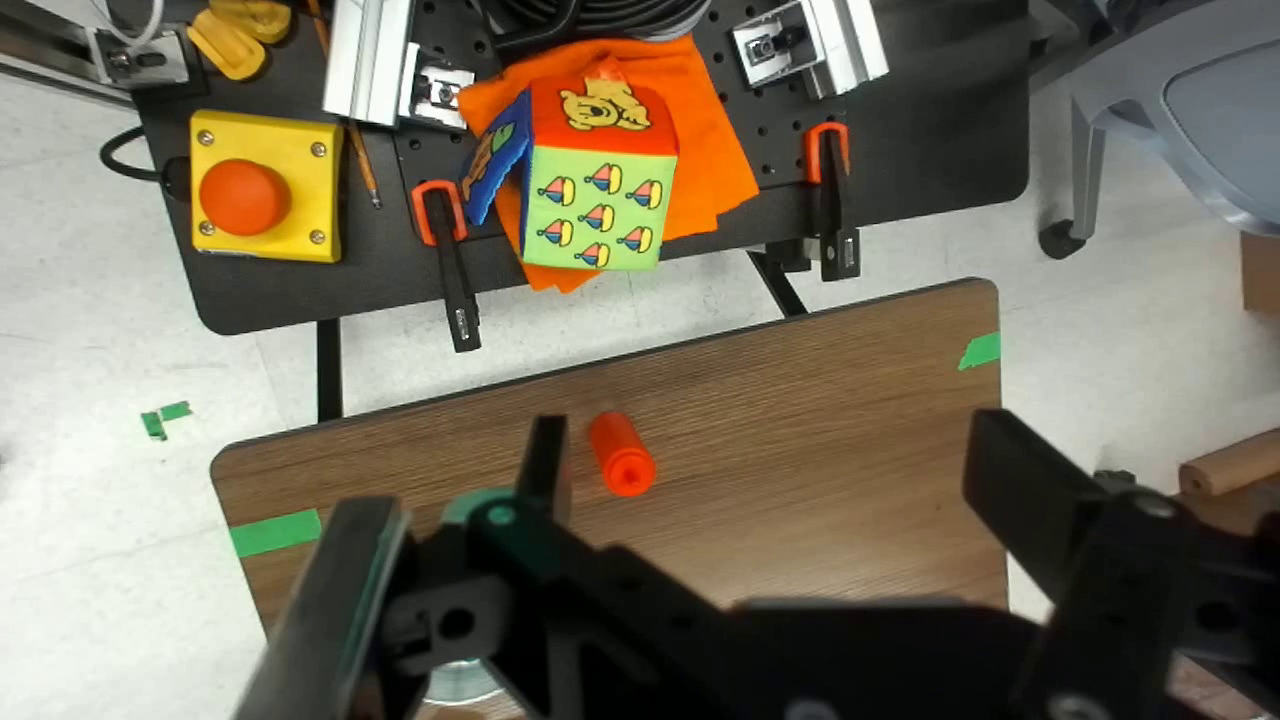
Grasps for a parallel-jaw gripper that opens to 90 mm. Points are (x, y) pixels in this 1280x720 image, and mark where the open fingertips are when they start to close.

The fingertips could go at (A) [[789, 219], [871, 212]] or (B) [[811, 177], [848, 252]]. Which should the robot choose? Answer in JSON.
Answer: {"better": "A", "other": "too_narrow"}

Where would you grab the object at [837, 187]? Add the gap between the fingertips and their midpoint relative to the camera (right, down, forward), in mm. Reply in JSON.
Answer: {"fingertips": [[800, 207], [853, 198]], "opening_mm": 42, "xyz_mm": [135, -116, 533]}

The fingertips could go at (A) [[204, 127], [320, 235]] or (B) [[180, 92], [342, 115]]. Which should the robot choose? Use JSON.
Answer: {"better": "A", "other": "misses"}

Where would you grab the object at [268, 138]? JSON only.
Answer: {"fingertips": [[168, 149], [303, 263]]}

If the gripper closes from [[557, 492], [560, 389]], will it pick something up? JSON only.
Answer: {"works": false, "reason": "misses"}

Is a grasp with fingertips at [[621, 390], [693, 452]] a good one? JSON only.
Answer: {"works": false, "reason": "misses"}

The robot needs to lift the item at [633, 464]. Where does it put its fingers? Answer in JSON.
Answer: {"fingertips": [[586, 480], [653, 435]]}

